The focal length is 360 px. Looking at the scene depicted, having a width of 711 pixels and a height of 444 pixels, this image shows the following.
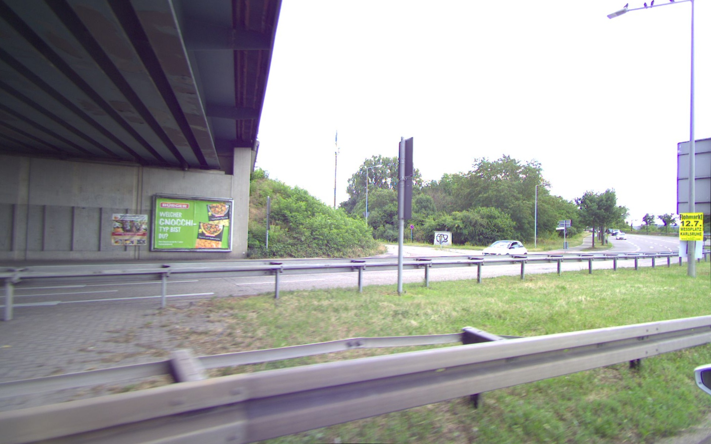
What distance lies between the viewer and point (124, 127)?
48.6 ft

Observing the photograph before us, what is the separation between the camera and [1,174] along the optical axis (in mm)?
15901

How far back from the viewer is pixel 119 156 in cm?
1845

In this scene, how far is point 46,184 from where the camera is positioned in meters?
16.6

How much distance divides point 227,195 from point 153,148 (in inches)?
179

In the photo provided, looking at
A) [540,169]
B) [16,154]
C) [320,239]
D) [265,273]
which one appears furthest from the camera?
[540,169]

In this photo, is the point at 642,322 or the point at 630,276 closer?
the point at 642,322

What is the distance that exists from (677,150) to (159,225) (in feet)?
79.4

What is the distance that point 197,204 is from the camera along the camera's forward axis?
19281mm

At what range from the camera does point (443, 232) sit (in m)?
53.9

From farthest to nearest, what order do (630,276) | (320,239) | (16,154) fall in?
1. (320,239)
2. (16,154)
3. (630,276)

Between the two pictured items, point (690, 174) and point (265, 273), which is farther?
point (690, 174)

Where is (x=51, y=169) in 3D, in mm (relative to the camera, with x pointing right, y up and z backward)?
(-14040, 2426, -16682)

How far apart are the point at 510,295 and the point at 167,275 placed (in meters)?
7.15

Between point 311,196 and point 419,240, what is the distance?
103 feet

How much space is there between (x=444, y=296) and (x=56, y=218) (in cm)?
1805

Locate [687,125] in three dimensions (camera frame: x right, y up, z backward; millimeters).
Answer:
(11443, 3308, -12668)

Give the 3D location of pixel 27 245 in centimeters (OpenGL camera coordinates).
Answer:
(-1474, -89, -1628)

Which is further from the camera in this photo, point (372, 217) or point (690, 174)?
point (372, 217)

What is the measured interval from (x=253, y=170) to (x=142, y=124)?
1758cm

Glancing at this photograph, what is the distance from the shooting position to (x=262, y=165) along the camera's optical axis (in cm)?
3325

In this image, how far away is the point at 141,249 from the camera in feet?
59.7

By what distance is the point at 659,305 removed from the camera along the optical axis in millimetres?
7191
